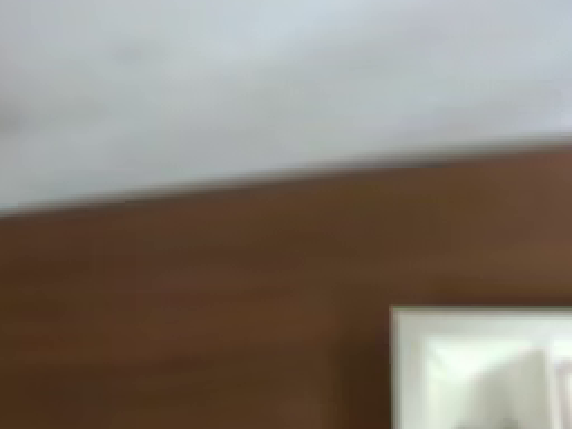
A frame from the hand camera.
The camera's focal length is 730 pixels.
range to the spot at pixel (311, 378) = 54.4 centimetres
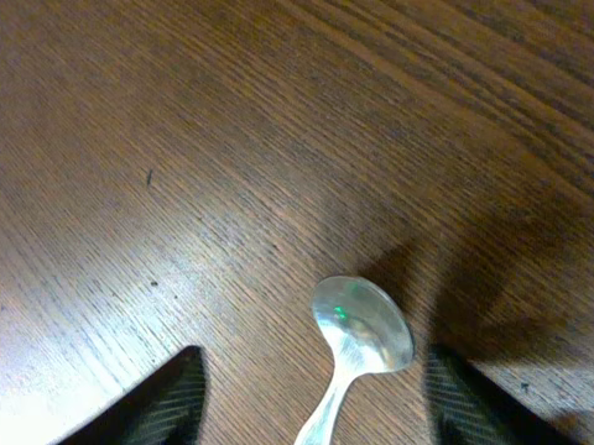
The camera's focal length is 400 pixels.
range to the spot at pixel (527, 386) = 8.9 centimetres
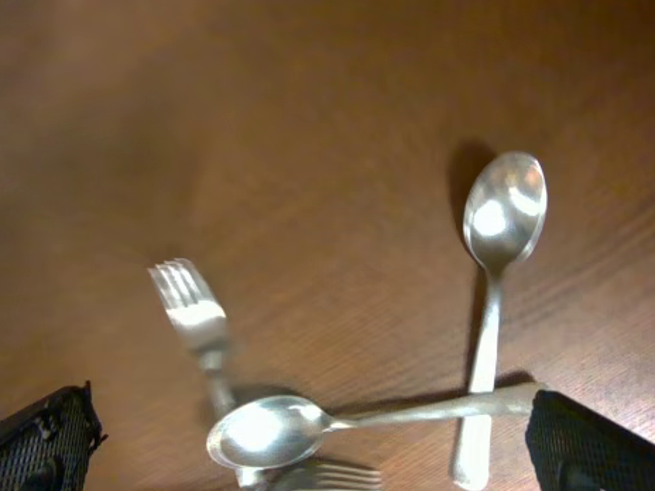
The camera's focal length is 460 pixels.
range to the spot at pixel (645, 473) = 6.5 centimetres
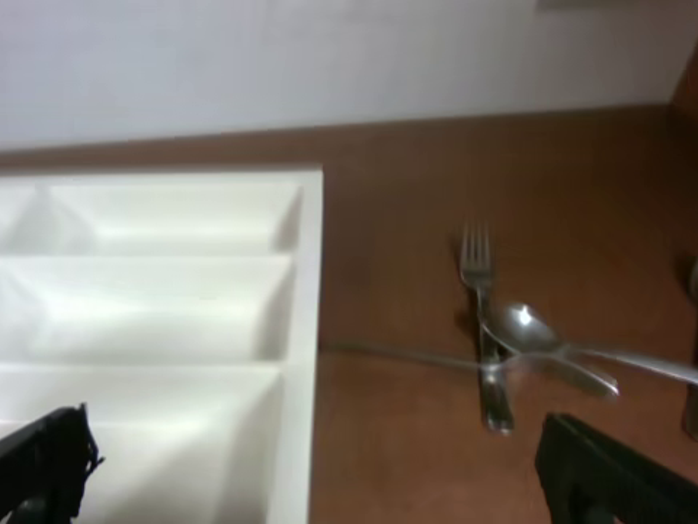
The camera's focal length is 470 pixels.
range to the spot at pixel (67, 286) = 35.4 centimetres
